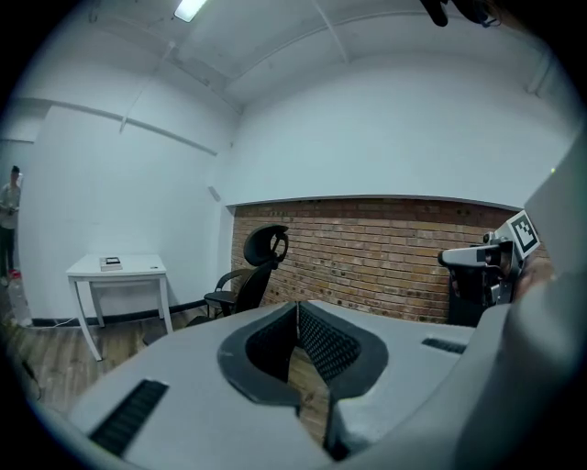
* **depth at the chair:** 394mm
